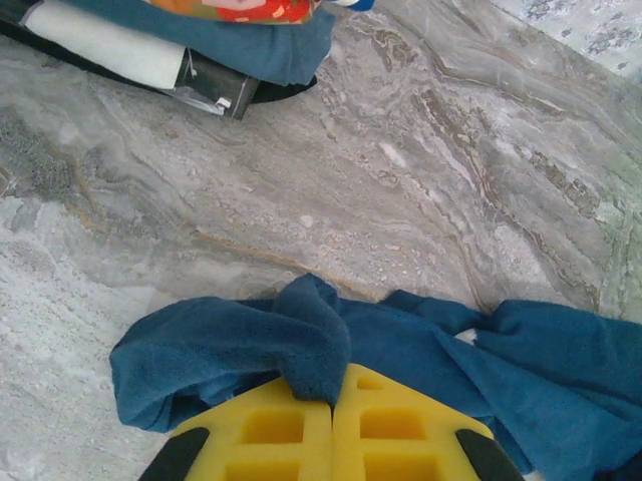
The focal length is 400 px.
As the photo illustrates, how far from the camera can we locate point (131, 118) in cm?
28.0

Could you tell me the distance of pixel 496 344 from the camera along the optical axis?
33.3 cm

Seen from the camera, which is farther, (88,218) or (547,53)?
(547,53)

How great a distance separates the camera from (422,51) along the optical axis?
41.7 cm

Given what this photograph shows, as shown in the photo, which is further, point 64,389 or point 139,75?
point 139,75

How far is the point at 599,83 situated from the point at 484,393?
492mm

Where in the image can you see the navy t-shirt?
(232,351)

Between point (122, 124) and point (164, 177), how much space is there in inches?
1.84

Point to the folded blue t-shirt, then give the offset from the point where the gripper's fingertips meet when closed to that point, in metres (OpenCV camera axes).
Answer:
(272,45), offset (-0.036, -0.161, 0.159)

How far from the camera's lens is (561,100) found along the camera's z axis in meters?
0.501

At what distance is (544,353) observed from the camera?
13.65 inches

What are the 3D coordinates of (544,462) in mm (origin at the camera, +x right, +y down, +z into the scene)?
(186, 189, 332)

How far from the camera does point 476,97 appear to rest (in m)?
0.436

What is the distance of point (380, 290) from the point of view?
0.333 meters

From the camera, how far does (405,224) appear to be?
0.358 meters

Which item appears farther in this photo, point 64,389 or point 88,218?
point 88,218

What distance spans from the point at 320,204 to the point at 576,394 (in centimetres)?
27.1

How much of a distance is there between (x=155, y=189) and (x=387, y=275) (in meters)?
0.195

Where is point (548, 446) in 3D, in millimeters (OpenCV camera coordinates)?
(188, 174, 329)
